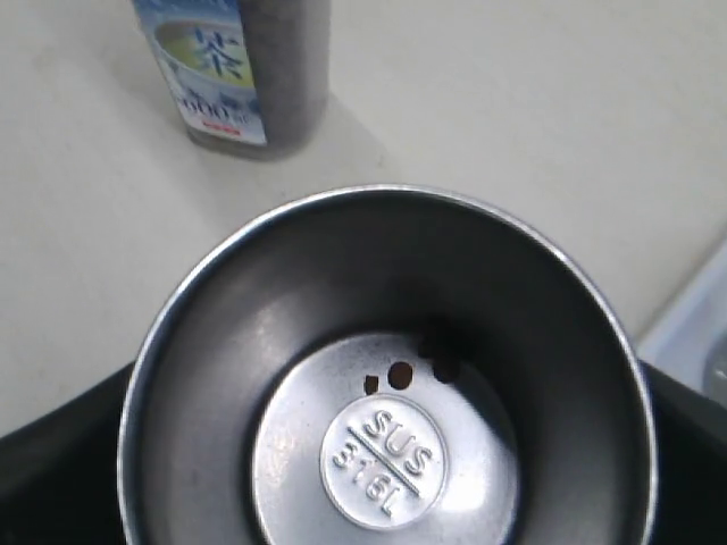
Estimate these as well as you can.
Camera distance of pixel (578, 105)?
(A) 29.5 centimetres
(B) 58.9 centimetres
A
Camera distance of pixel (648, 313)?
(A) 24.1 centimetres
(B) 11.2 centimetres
A
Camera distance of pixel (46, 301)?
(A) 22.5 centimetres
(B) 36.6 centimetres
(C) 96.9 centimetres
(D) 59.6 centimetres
A
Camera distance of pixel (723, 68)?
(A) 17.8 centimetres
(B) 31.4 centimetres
B
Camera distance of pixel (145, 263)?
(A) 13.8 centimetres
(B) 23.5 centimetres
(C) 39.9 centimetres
B
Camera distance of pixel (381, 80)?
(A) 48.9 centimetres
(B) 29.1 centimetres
B
